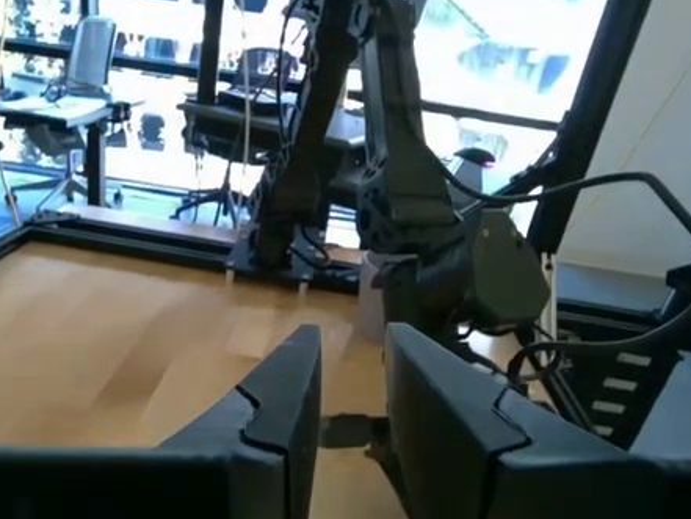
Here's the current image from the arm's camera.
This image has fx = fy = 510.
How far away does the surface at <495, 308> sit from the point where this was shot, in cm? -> roughly 33.3 cm
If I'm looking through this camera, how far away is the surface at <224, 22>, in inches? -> roughly 46.9 in
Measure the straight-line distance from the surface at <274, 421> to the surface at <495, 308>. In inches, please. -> roughly 11.3 in
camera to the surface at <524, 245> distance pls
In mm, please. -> roughly 361 mm
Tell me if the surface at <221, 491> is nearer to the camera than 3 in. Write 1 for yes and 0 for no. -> 1
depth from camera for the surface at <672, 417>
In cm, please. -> roughly 217.1 cm
